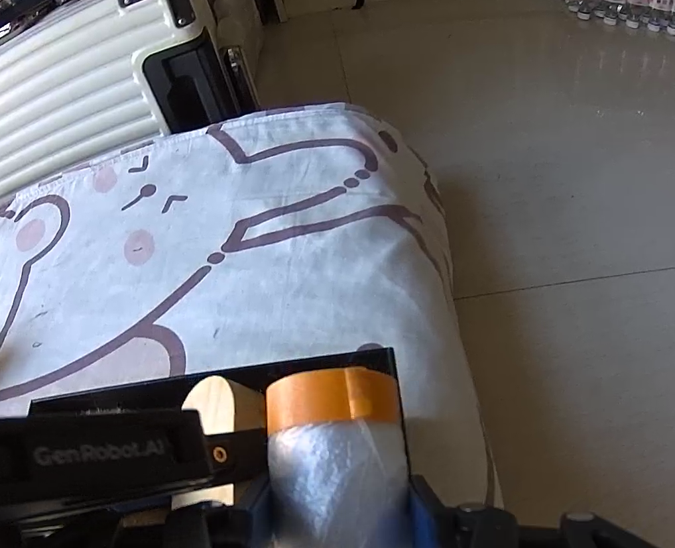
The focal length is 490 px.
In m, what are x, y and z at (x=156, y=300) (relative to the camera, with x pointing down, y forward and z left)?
(0.016, 0.349, 0.134)

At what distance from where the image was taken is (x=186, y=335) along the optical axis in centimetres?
32.1

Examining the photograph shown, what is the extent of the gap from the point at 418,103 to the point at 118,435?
31.12 inches

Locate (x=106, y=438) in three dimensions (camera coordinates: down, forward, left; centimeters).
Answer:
(3.4, 9.5, 5.1)

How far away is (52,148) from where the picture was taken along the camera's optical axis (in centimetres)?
49.0

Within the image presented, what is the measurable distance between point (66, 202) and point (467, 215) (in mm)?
466

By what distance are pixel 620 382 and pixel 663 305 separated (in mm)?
122

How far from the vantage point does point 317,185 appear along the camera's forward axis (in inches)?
15.73

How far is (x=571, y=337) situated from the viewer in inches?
18.20

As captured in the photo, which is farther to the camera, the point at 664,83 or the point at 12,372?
the point at 664,83

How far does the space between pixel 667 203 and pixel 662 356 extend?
0.844ft

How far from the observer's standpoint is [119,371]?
0.31 m

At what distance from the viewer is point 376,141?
440 mm

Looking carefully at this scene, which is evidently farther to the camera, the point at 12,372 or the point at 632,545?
the point at 12,372

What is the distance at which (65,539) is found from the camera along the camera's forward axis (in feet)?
0.23

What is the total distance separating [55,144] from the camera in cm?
48.8

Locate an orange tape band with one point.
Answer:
(331, 404)

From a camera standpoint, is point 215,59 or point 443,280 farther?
point 215,59
